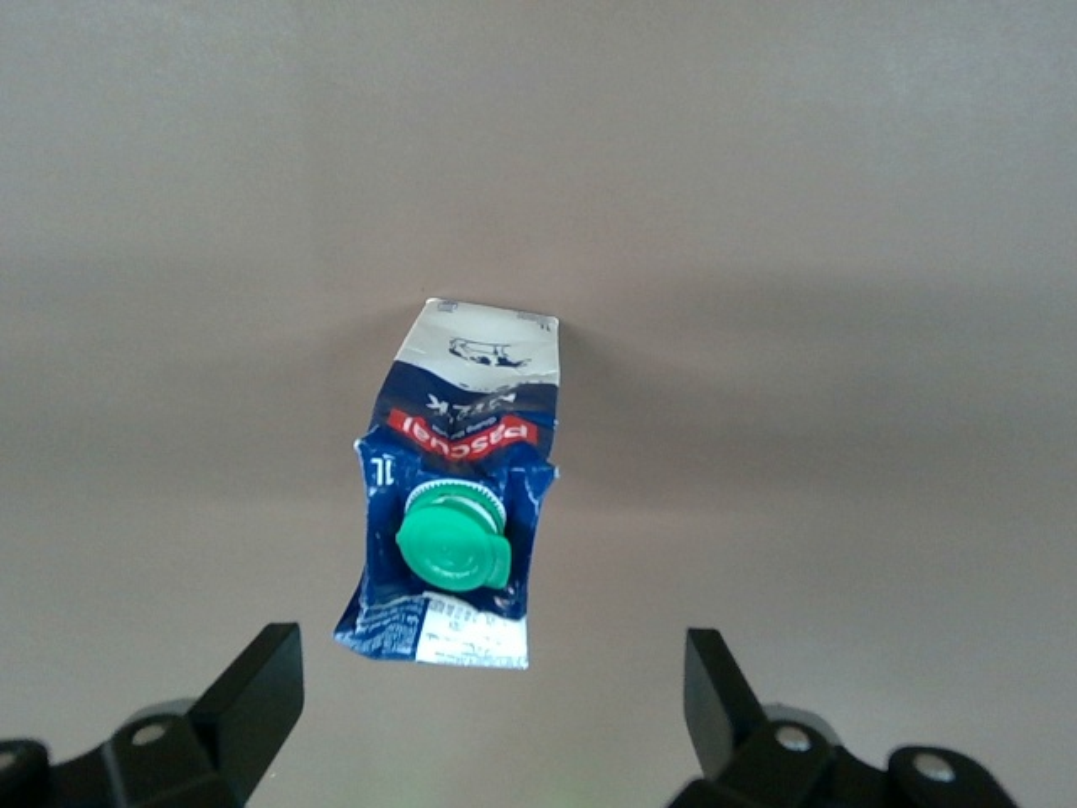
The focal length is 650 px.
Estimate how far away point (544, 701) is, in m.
0.476
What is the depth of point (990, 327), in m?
0.370
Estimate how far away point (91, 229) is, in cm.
34.5
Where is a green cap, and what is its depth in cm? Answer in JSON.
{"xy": [450, 539], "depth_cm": 19.0}
